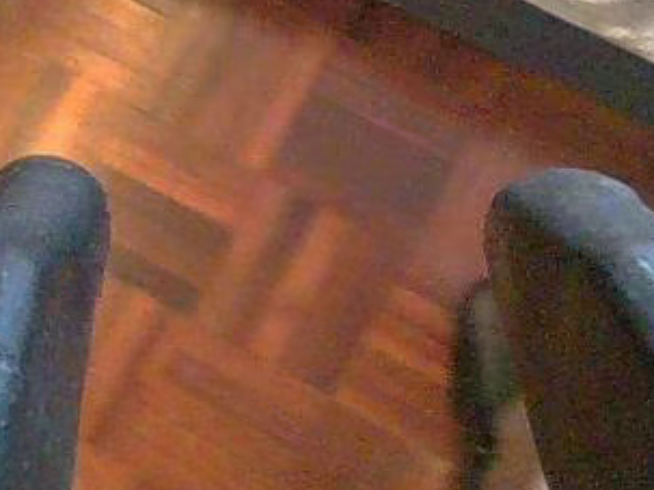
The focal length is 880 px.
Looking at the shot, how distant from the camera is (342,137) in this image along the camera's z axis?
67.1 cm

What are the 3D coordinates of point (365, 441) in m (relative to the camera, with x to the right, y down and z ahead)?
(0.027, 0.148, 0.682)

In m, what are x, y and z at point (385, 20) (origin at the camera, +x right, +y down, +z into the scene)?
(0.044, -0.173, 0.665)

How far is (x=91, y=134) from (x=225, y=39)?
0.424 ft

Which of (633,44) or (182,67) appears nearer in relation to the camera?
(633,44)

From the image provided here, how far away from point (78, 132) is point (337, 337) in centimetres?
25.7

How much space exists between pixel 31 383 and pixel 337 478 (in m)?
0.639

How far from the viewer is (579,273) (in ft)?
0.274

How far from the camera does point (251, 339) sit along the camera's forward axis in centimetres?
67.6

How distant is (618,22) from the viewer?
1.472 ft

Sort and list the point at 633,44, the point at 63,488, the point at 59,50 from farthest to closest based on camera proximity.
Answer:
the point at 59,50 > the point at 633,44 > the point at 63,488

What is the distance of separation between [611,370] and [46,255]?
1.96 inches

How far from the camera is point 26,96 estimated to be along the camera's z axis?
0.664 metres

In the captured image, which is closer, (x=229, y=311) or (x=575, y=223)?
(x=575, y=223)

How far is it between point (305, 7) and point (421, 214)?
0.601 ft

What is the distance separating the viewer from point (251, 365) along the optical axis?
676mm

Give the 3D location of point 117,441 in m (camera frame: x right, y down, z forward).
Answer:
(-0.164, 0.152, 0.677)

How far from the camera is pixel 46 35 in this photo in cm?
66.2

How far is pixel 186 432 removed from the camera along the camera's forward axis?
26.68 inches

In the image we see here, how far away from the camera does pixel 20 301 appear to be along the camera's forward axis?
68 millimetres

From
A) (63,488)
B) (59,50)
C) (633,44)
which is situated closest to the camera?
(63,488)

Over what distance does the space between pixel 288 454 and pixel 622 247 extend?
623mm
